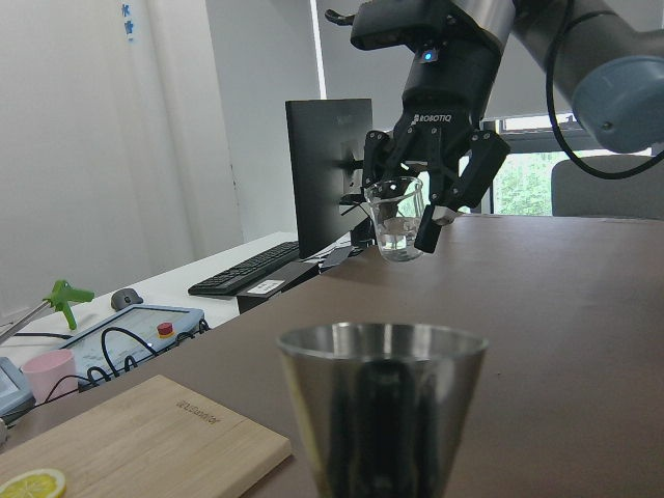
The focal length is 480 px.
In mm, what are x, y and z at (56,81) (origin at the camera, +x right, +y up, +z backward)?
(-1334, 824, -2323)

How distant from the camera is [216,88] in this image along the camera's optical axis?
2.27 metres

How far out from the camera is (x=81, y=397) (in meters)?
0.59

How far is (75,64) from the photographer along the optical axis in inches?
93.70

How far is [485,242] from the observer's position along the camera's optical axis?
107.6 cm

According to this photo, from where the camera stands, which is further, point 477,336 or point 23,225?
point 23,225

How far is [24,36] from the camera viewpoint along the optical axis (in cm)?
219.8

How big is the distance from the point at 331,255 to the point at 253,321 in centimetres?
51.6

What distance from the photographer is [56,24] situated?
2.29 m

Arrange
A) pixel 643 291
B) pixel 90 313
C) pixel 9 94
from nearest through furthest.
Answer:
pixel 643 291, pixel 90 313, pixel 9 94

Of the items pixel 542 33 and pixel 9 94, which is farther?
pixel 9 94

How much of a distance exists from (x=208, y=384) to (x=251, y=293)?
424mm

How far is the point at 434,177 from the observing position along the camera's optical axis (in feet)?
1.18

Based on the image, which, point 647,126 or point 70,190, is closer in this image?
point 647,126

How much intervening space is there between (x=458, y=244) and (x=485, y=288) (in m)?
0.29

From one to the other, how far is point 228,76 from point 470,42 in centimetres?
214.3

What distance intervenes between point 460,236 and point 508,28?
81.3 cm

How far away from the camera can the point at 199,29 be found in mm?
2227

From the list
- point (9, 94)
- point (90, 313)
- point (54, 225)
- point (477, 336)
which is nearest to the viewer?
point (477, 336)

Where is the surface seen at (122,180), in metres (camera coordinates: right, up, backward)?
(-1.138, 0.390, -2.621)

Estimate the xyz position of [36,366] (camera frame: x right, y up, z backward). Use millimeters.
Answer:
(-471, -183, -766)

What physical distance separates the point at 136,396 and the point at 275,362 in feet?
0.57

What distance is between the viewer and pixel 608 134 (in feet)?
1.26
